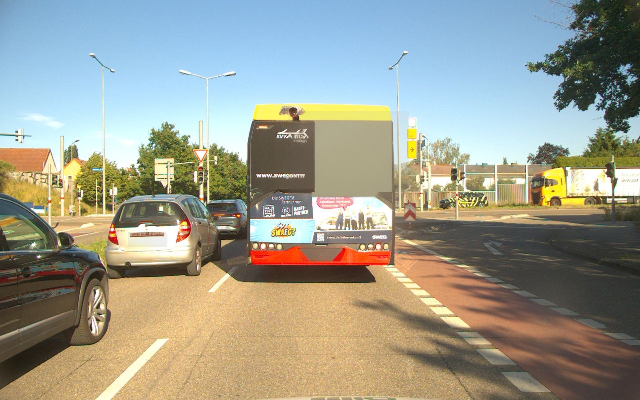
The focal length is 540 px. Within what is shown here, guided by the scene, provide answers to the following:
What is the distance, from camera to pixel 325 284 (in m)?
9.42

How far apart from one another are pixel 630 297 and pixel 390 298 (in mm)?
3890

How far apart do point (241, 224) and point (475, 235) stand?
940 centimetres

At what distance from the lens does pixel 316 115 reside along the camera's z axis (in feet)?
29.8

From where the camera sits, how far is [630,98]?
1560cm

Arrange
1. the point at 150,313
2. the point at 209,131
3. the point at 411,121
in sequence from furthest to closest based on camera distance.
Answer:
the point at 209,131 > the point at 411,121 > the point at 150,313

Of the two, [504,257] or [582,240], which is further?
[582,240]

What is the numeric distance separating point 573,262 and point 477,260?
7.42 ft

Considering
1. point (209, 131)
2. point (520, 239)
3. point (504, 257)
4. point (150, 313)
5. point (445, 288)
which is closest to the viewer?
point (150, 313)

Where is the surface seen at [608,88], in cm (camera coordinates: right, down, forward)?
(740, -271, 1406)

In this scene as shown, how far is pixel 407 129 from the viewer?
101 ft

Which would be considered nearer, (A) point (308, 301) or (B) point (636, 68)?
(A) point (308, 301)

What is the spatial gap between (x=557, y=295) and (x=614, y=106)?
10389 millimetres

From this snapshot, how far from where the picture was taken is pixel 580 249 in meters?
15.0

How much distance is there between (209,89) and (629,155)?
59.1 meters

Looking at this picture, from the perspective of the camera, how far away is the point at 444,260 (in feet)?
43.6

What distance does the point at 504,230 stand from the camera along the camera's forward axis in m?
24.1

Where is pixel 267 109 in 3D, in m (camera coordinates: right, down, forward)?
(-0.97, -1.41, 9.10)

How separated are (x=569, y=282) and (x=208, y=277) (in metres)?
6.87

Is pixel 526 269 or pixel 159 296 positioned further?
pixel 526 269

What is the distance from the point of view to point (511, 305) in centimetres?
783

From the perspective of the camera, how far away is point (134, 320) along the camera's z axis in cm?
696

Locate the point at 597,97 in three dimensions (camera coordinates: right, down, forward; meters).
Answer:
(7.57, -2.63, 14.98)
